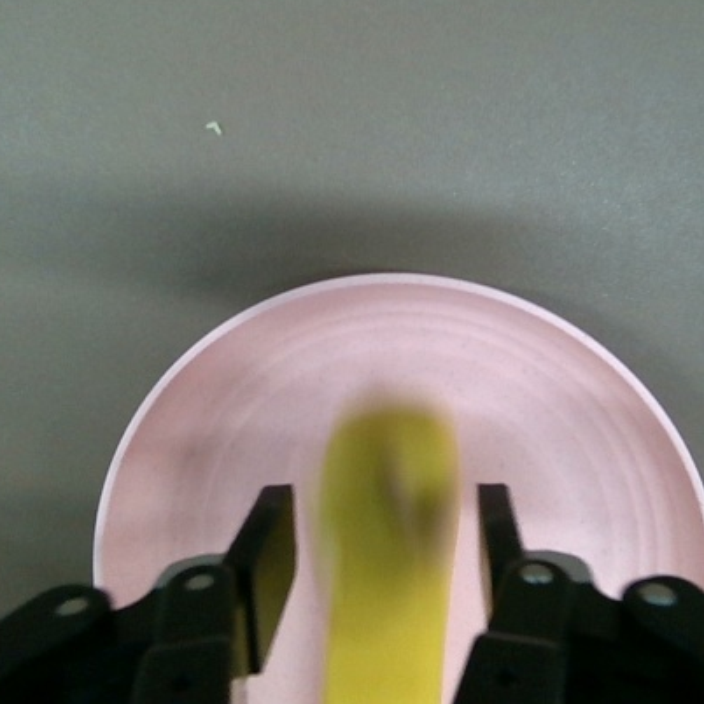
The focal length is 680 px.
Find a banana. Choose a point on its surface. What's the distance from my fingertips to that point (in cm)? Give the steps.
Where the fingertips would meet: at (385, 535), depth ~ 16.4 cm
Banana: at (386, 557), depth ~ 20.5 cm
Ahead = object depth - fingertip depth = 20.5 - 16.4 = 4.1 cm
Right of the fingertips ~ -0.2 cm
Down from the fingertips ~ 2.2 cm
Straight-line distance = sqrt(ahead**2 + right**2 + down**2) = sqrt(4.1**2 + (-0.2)**2 + 2.2**2) = 4.7 cm
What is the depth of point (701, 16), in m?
0.218
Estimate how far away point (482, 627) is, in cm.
22.4
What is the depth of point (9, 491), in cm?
24.3
